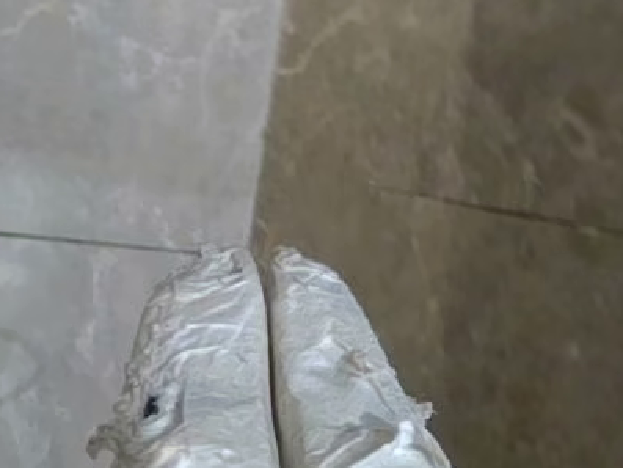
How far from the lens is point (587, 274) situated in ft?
1.648

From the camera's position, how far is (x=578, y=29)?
1.724ft

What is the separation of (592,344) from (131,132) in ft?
1.280

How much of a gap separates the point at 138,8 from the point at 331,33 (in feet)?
0.460

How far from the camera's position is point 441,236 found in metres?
0.603

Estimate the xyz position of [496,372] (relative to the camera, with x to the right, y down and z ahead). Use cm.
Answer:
(9.6, 7.4, 54.9)

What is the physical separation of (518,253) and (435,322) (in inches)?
3.04

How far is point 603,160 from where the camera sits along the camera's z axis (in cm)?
50.1

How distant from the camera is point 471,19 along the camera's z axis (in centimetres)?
60.1

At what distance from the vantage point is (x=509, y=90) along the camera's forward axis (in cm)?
56.5

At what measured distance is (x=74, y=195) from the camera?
730mm

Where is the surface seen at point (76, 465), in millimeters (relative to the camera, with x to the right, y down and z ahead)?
(-184, 180, 762)

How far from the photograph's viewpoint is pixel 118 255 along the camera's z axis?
0.756 meters

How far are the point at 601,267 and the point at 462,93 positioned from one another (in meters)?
0.150

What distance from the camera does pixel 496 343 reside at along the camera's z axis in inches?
21.73

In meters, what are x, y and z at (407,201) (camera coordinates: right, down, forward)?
(0.056, -0.019, 0.638)

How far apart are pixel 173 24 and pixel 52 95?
10.7 cm
